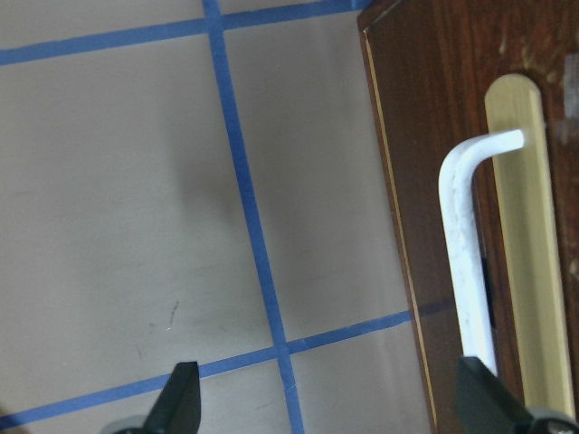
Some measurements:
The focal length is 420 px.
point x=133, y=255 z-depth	0.297 m
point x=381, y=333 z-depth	0.338 m
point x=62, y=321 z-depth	0.295 m
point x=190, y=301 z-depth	0.308 m
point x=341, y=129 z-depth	0.310 m
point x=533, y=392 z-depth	0.189 m
